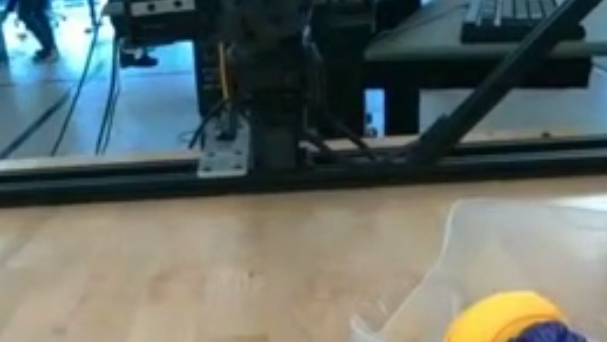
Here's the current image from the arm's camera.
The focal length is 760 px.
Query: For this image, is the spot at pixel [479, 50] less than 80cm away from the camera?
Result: No
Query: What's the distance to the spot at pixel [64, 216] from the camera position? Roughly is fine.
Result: Maybe 73cm.
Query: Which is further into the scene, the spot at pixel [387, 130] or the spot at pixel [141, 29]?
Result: Farther: the spot at pixel [387, 130]
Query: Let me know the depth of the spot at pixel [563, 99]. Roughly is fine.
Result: 106cm, roughly.
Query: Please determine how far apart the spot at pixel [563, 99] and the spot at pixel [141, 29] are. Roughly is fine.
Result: Somewhere around 67cm.
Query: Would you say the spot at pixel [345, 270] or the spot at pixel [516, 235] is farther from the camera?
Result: That would be the spot at pixel [345, 270].
